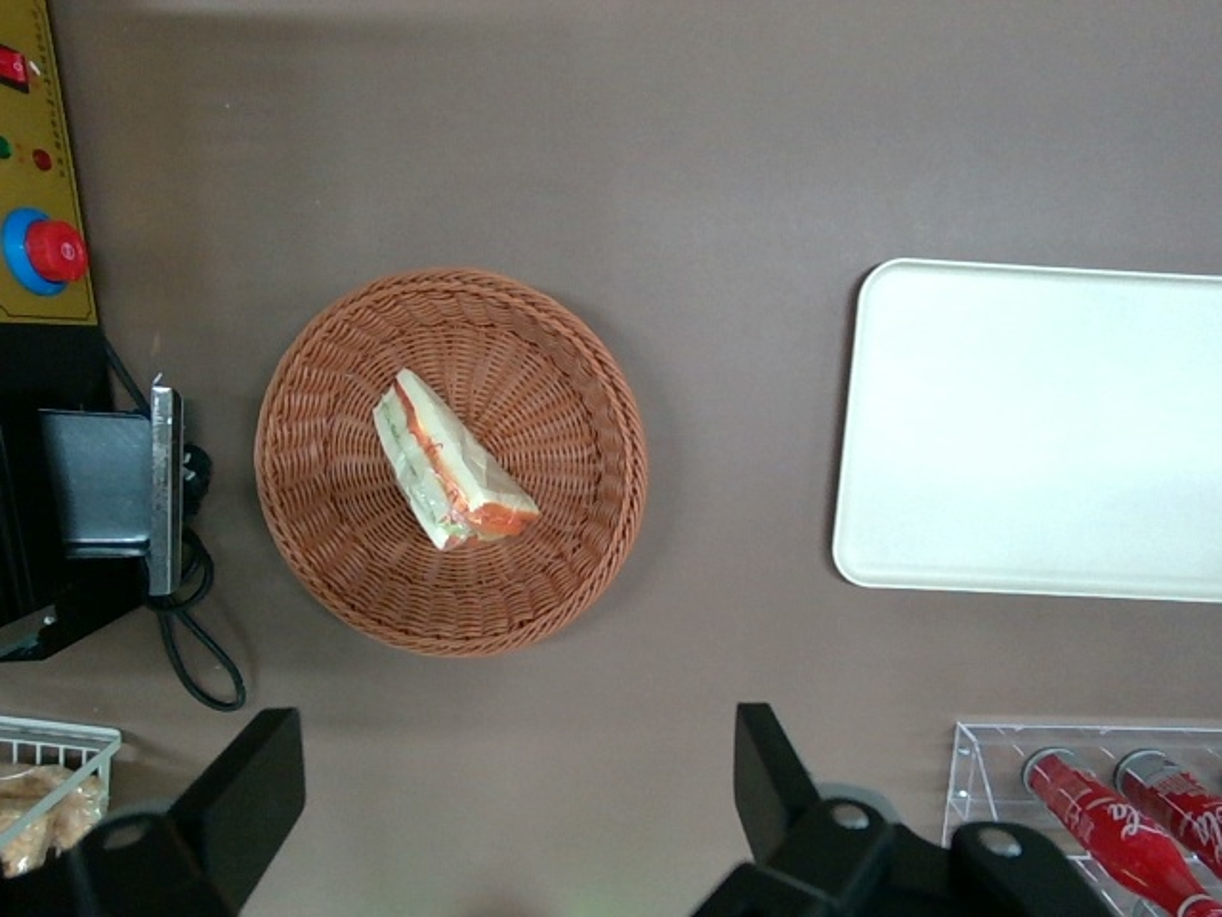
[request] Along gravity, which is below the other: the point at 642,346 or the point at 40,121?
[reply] It's the point at 642,346.
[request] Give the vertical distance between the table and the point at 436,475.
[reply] Its height is 10.5cm.
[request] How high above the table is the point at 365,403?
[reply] It's 1.5cm up.
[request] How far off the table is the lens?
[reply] The camera is at 59.9cm.
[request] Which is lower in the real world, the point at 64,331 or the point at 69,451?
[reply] It's the point at 64,331.
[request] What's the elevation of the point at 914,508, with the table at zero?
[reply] Its height is 0.0cm.
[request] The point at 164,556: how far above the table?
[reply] Its height is 8.2cm.
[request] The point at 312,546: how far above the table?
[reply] It's 4.3cm up.
